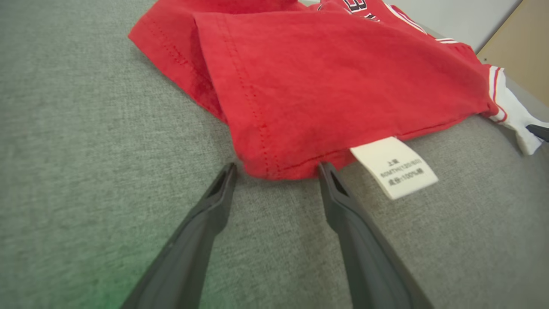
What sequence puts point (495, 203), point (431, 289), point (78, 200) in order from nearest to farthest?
point (78, 200), point (431, 289), point (495, 203)

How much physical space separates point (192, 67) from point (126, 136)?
0.177 feet

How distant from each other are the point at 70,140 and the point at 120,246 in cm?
5.5

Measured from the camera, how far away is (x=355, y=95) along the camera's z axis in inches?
4.84

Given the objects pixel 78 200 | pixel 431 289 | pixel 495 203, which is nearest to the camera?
pixel 78 200

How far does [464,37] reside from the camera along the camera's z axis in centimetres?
81.7

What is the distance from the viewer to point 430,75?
0.161 m

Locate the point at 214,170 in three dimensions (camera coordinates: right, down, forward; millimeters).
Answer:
(-28, 3, 96)

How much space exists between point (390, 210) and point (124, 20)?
0.228 metres

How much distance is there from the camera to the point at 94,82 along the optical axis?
0.351 feet

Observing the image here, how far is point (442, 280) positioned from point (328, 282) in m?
0.068

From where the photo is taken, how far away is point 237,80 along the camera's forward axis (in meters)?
0.100

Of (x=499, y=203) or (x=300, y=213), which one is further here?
(x=499, y=203)

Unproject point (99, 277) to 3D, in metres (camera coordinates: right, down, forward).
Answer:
(-0.059, 0.039, 0.066)

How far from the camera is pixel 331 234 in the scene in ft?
0.313

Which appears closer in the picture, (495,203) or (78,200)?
(78,200)

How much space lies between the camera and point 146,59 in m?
0.127

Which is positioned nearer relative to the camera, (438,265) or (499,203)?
(438,265)

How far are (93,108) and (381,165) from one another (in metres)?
0.144

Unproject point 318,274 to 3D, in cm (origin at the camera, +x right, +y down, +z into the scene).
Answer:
(1.9, 4.6, 8.5)

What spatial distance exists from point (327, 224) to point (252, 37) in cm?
11.0

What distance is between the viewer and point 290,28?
126 mm

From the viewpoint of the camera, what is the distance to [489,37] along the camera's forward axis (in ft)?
2.823
